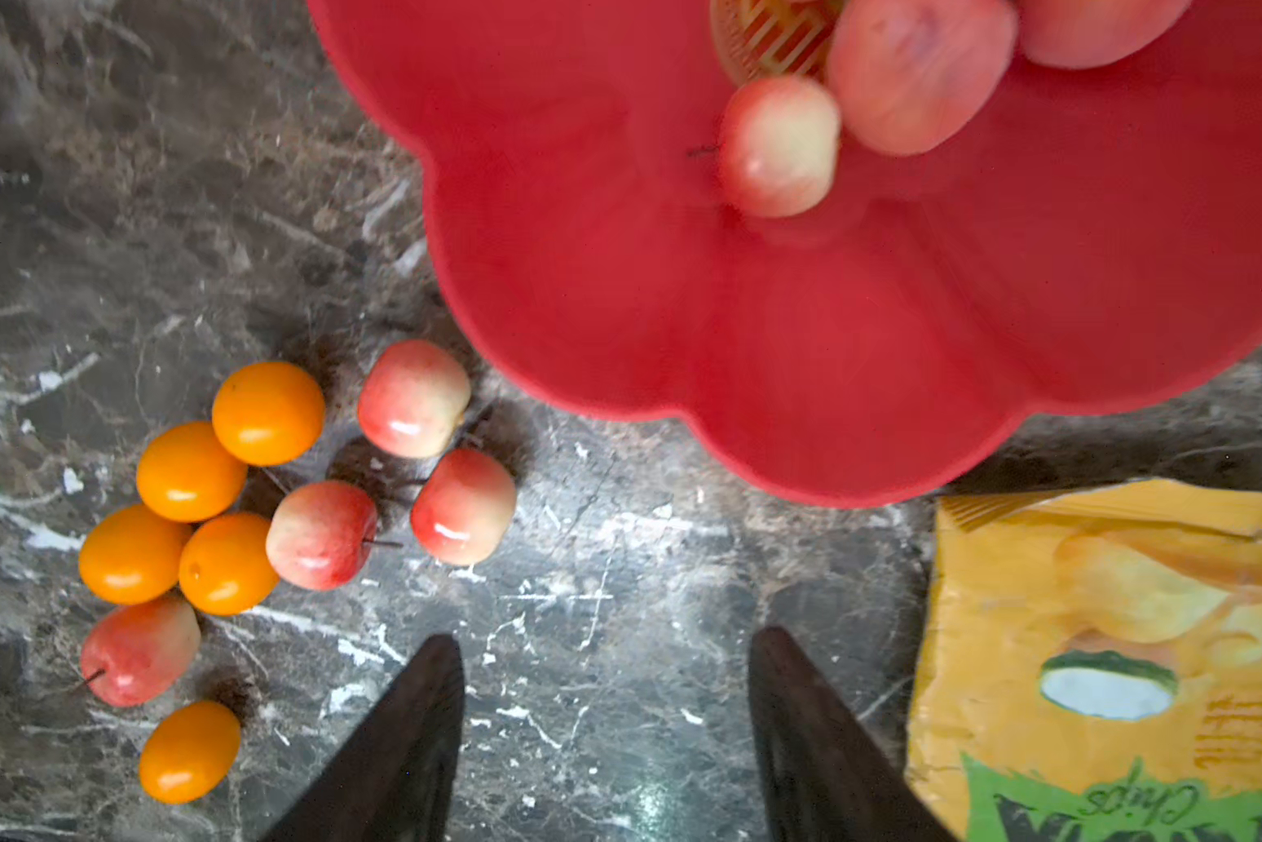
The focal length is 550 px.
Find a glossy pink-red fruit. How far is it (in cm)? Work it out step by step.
Position in the image: (323, 520)
Edge pixels: (271, 517), (366, 549)
Size in the image = √((366 - 271)² + (549 - 517)²) = 100 px
Physical size ≈ 3.3 cm
Depth = focal length × physical size / size in the image = 550 × 3.3 / 100 = 18.1 cm
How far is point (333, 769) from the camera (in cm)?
6.5
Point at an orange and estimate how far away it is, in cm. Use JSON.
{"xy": [268, 411], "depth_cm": 17.8}
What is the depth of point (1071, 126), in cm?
15.6
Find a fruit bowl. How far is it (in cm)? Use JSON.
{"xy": [1061, 265], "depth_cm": 15.1}
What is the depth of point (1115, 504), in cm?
17.8
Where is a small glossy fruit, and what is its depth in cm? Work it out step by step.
Position in the image: (192, 748)
Edge pixels: (155, 730), (225, 776)
Size in the image = √((225 - 155)² + (776 - 730)²) = 84 px
Physical size ≈ 3.2 cm
Depth = focal length × physical size / size in the image = 550 × 3.2 / 84 = 21.0 cm
